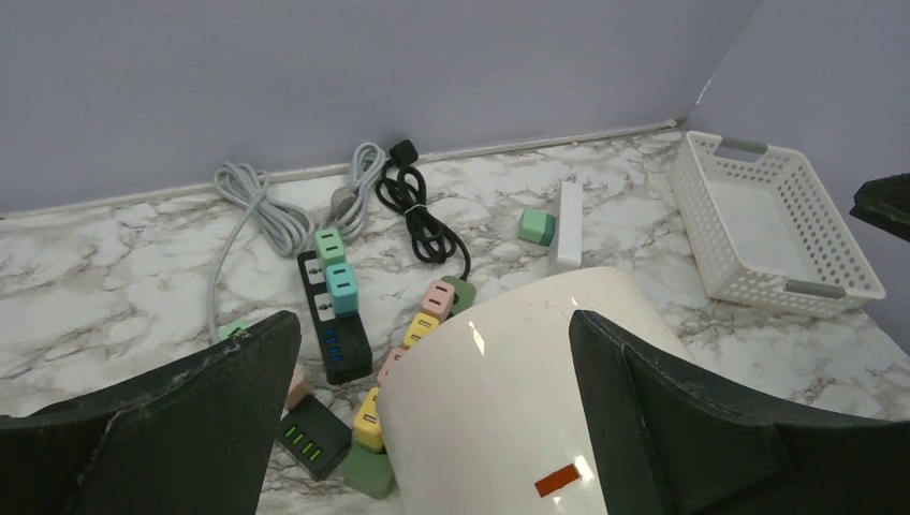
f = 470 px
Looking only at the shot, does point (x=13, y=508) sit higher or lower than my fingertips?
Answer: lower
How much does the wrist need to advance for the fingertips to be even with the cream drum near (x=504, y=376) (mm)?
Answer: 38 mm
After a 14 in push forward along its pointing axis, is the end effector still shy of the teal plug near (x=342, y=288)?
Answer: no
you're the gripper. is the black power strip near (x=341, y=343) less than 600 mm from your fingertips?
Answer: yes
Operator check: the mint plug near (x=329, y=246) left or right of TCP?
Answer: left
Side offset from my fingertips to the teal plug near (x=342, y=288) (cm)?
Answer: 10.9 cm left
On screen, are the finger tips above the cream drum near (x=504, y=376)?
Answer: yes
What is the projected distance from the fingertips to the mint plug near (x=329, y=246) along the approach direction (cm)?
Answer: 25.4 cm
